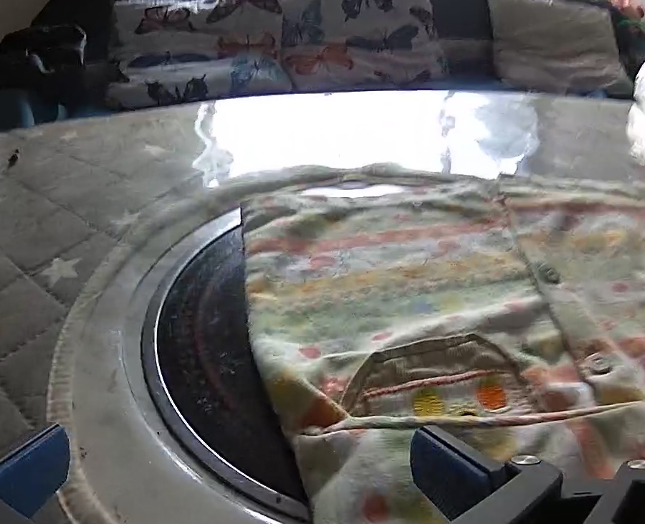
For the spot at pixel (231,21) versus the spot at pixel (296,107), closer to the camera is the spot at pixel (296,107).
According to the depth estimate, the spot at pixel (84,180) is three hundred seventy-four millimetres from the camera.
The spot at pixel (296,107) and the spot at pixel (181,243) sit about two hundred fifty-five millimetres from each other.
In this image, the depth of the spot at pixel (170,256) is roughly two hundred ninety-three millimetres.
